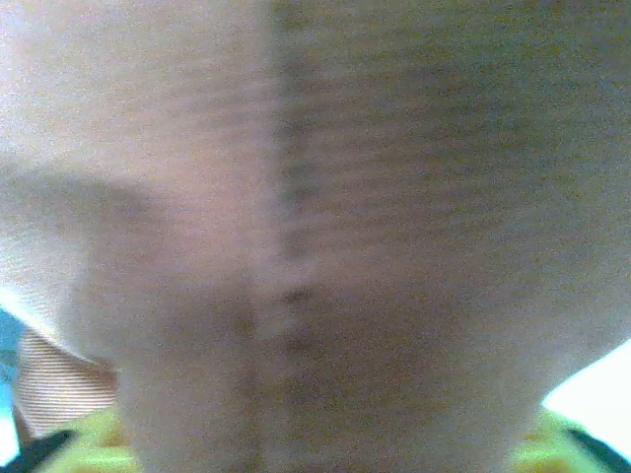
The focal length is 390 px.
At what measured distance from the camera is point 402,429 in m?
0.061

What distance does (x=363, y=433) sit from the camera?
6.1 cm
